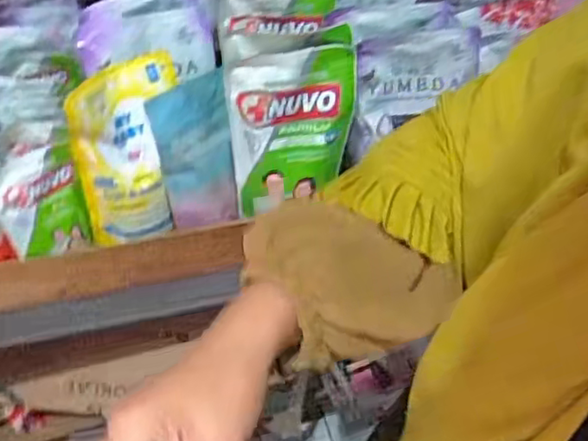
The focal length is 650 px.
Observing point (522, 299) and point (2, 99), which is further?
point (2, 99)

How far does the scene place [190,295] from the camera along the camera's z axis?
71.9cm

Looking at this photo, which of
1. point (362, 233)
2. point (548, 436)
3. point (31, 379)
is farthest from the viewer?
point (31, 379)

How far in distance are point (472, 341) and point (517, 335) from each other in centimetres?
4.1

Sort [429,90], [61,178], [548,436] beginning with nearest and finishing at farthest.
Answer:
[548,436], [61,178], [429,90]

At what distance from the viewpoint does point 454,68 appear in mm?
683

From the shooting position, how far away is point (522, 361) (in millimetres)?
304

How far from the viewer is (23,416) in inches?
34.15

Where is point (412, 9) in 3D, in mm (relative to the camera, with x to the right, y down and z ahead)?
(129, -229, 712)

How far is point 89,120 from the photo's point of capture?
0.60 metres

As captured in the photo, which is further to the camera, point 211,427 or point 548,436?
point 211,427

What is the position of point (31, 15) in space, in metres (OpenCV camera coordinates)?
(-0.298, -0.233, 0.735)

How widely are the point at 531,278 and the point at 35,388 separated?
743 millimetres

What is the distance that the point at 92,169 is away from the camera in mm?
613

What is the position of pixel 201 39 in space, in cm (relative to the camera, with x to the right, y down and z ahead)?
(-9.9, -19.4, 69.6)

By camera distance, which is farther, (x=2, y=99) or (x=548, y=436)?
(x=2, y=99)

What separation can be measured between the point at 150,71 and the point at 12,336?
317 mm

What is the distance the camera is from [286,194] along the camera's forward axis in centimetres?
68.0

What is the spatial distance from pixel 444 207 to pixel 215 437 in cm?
19.3

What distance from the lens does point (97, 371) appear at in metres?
0.85

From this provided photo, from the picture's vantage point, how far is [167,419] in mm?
315

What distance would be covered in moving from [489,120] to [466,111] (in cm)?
2.6

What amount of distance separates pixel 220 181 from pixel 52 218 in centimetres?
17.5
